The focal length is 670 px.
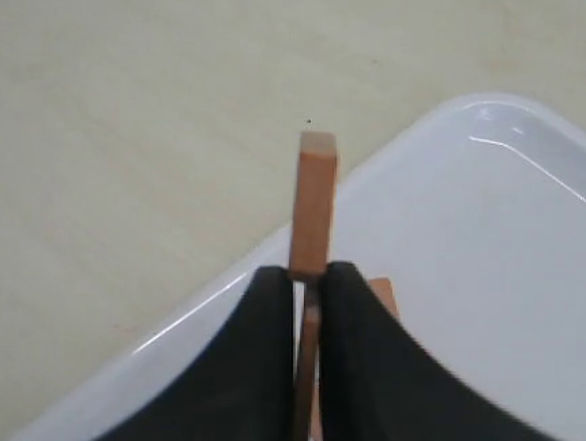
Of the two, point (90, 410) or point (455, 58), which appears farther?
point (455, 58)

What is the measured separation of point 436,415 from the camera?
0.233 ft

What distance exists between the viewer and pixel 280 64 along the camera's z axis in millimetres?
290

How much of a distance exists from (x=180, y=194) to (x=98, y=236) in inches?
1.34

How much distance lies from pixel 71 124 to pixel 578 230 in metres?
0.202

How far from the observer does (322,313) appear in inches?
4.10

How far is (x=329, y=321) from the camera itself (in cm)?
9.8

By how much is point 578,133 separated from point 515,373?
0.093 metres

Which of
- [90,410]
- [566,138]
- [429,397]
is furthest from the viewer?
[566,138]

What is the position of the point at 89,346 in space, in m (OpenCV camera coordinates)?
(-0.069, 0.042, 0.232)

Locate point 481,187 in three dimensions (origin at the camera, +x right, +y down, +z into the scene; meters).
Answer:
(0.069, -0.012, 0.248)

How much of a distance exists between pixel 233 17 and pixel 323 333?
234 mm

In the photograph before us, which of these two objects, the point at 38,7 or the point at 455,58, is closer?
the point at 455,58

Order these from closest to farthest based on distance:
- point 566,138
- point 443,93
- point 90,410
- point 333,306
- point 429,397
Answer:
point 429,397 < point 333,306 < point 90,410 < point 566,138 < point 443,93

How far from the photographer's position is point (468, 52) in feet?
0.934

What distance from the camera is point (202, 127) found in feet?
0.903

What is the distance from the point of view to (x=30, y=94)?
292 mm

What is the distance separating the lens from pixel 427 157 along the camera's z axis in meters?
0.255

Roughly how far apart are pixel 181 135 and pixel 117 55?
0.194 feet

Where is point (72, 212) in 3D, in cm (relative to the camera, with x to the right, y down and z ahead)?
(-8.5, -0.3, 26.0)

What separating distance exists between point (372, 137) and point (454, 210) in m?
0.045

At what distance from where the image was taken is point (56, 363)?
23.0 centimetres

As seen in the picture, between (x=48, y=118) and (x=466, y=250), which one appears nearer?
(x=466, y=250)
